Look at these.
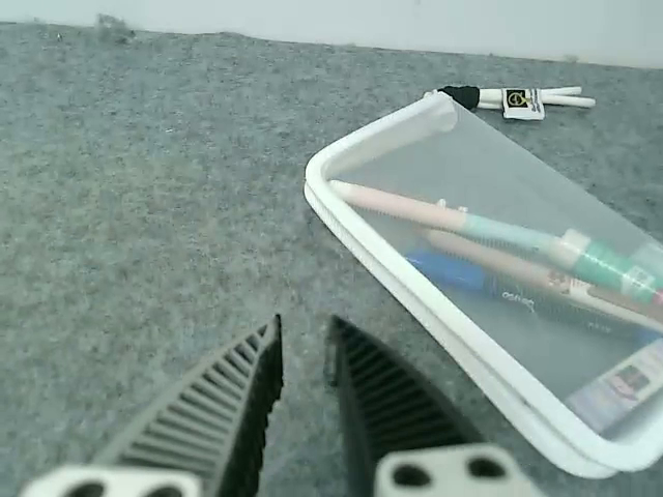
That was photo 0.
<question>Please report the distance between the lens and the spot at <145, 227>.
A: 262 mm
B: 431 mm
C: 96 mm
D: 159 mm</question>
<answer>A: 262 mm</answer>
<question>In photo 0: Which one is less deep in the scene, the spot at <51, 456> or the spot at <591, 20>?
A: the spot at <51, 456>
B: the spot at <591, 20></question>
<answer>A: the spot at <51, 456></answer>
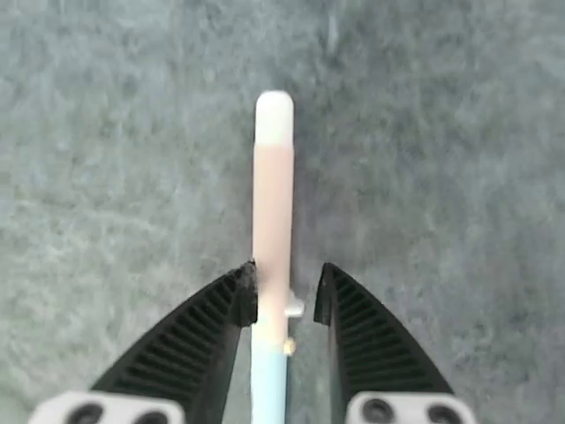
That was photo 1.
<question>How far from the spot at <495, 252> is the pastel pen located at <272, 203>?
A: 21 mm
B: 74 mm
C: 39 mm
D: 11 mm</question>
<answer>B: 74 mm</answer>
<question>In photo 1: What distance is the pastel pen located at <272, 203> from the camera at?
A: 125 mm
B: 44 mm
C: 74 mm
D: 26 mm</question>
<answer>A: 125 mm</answer>
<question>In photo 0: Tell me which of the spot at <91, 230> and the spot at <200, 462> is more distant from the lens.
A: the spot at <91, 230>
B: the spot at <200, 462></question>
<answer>A: the spot at <91, 230></answer>
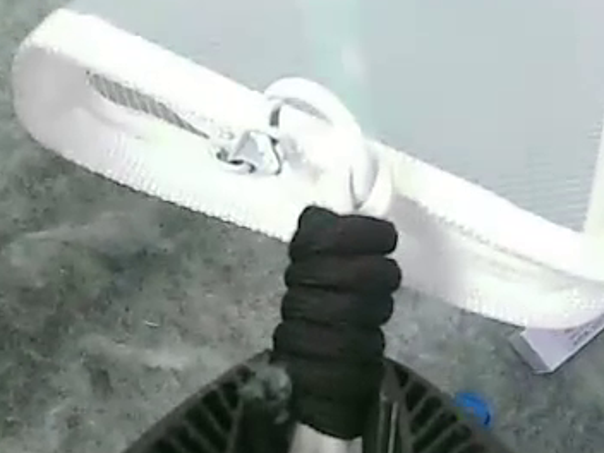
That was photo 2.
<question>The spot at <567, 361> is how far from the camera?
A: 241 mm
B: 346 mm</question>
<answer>A: 241 mm</answer>
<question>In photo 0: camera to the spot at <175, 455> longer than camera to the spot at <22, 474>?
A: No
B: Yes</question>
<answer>A: No</answer>
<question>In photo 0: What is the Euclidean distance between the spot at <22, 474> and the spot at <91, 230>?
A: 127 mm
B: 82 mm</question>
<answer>A: 127 mm</answer>
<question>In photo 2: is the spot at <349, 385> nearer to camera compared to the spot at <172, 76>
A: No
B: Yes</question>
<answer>B: Yes</answer>
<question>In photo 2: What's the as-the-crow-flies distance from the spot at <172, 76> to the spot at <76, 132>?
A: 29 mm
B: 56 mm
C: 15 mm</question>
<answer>A: 29 mm</answer>
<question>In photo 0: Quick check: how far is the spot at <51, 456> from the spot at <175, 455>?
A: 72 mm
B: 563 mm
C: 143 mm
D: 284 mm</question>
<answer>C: 143 mm</answer>
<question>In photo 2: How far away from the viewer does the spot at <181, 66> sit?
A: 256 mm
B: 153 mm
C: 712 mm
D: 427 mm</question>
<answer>B: 153 mm</answer>
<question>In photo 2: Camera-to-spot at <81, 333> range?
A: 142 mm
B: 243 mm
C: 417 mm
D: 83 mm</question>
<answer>B: 243 mm</answer>
